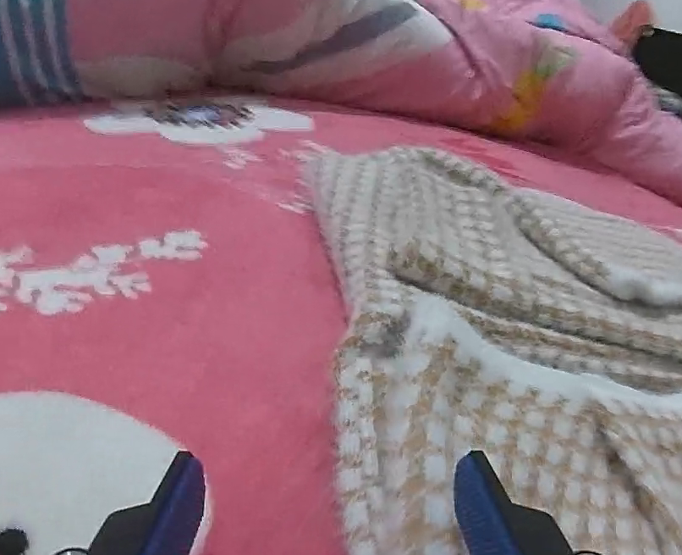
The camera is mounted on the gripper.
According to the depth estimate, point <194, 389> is 17.3 centimeters from the camera.
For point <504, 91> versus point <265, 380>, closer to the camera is point <265, 380>.
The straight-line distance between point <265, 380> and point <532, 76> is 70.4 centimeters.
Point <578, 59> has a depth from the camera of 72.3 centimeters.
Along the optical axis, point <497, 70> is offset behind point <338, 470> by 54.7 centimeters.
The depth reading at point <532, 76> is 71.1 centimeters.
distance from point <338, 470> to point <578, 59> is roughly 80.3 centimeters
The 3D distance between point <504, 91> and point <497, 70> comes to 3.4 centimeters.
